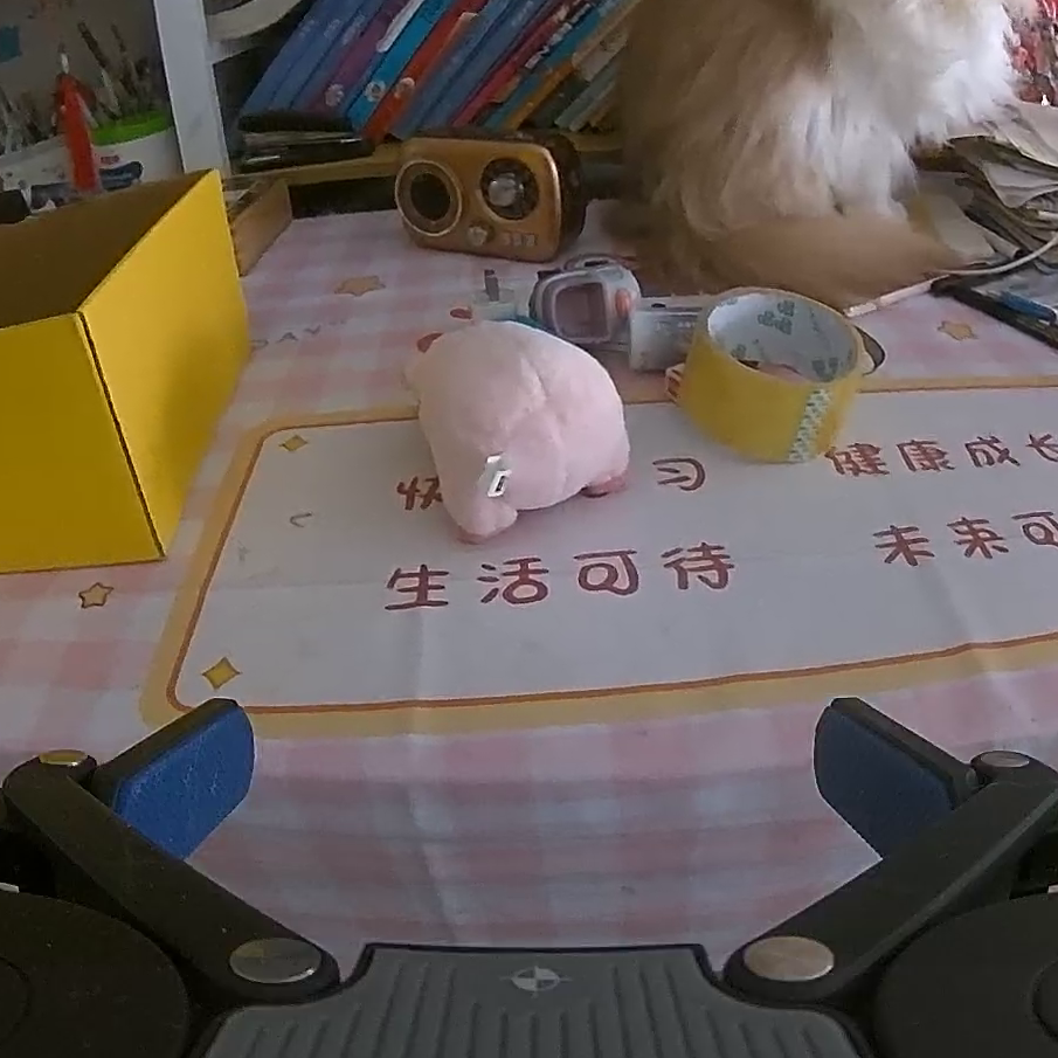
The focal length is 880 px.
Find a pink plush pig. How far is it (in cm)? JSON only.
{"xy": [519, 434], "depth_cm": 31.9}
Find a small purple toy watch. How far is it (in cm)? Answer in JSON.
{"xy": [586, 301], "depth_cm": 46.1}
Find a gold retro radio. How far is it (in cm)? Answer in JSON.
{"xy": [489, 198], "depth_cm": 59.0}
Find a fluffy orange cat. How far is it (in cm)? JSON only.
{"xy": [822, 59], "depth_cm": 50.6}
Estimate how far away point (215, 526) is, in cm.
37.2
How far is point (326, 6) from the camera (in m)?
0.712
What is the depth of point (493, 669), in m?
0.299
